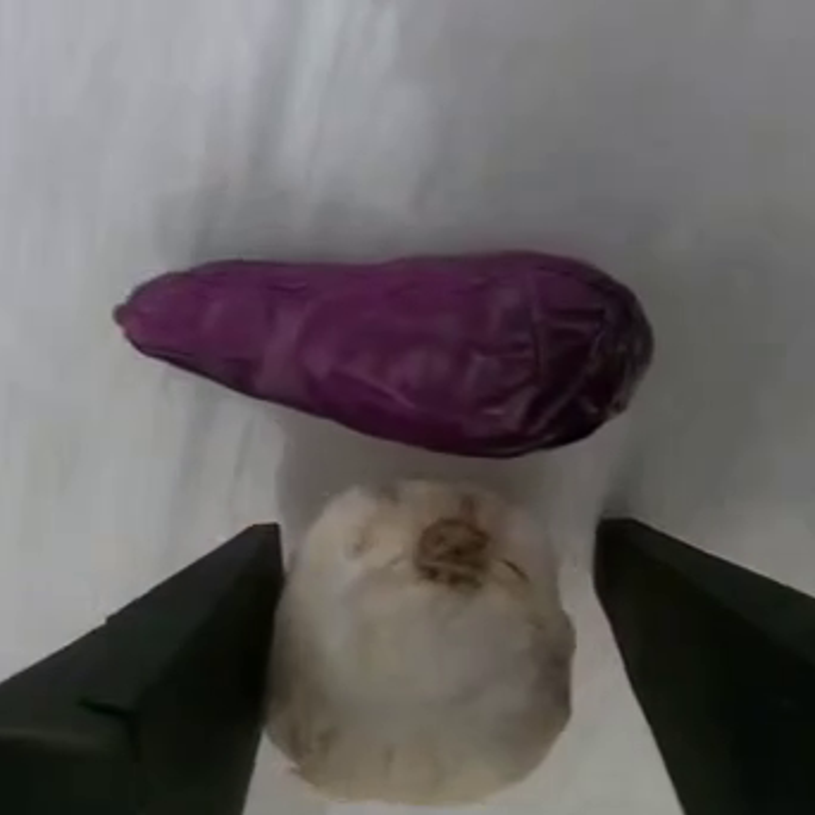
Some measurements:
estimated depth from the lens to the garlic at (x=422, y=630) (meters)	0.081
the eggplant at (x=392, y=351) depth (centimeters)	7.9
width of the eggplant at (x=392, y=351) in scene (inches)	0.7
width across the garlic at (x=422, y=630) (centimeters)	3.4
